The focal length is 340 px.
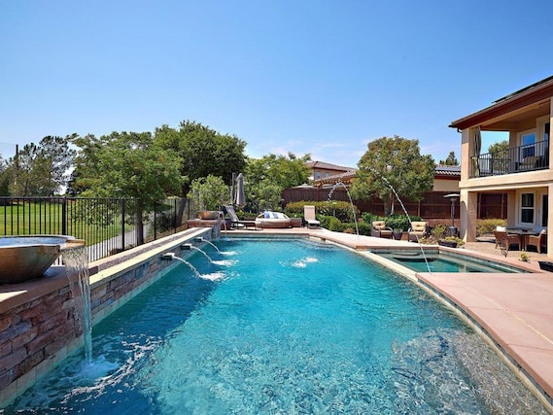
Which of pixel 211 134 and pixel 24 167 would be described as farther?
pixel 24 167

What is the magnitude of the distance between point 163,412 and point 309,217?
17152mm

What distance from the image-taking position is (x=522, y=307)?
5051 mm

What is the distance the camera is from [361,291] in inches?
281

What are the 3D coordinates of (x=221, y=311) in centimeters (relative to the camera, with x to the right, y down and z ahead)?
(-95, 179, 579)

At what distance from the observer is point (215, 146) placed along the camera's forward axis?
99.4ft

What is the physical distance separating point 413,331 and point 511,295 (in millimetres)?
2245

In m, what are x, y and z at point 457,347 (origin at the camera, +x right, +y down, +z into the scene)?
(2.30, 1.78, 4.25)

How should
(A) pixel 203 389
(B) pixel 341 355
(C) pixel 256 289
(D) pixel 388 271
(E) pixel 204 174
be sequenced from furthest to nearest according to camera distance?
1. (E) pixel 204 174
2. (D) pixel 388 271
3. (C) pixel 256 289
4. (B) pixel 341 355
5. (A) pixel 203 389

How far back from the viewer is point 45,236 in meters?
4.16

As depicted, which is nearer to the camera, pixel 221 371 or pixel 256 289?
pixel 221 371

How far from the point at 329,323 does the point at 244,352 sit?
164 cm

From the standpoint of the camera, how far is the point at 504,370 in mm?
3569

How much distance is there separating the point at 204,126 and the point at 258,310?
30257 mm

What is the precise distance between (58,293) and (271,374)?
8.19ft

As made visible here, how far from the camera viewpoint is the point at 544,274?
7539mm

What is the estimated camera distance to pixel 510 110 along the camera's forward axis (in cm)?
1196

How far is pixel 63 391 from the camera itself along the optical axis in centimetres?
324

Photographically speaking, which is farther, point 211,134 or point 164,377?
point 211,134

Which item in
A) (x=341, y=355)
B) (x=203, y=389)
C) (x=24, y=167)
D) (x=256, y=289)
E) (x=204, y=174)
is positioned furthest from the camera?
(x=24, y=167)

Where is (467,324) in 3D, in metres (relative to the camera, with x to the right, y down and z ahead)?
(2.86, 1.74, 4.98)

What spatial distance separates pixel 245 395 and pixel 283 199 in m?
19.8

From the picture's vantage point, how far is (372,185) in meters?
20.5
